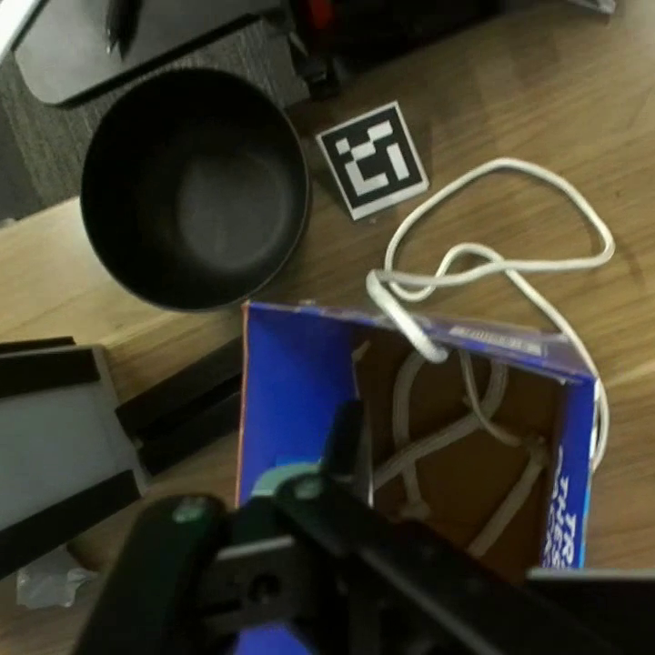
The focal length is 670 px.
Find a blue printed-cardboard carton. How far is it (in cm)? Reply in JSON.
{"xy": [327, 353], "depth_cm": 35.1}
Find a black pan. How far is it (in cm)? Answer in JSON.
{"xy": [193, 169], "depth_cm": 53.5}
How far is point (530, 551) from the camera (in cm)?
52.7
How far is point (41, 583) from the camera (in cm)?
56.6
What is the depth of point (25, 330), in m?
0.571
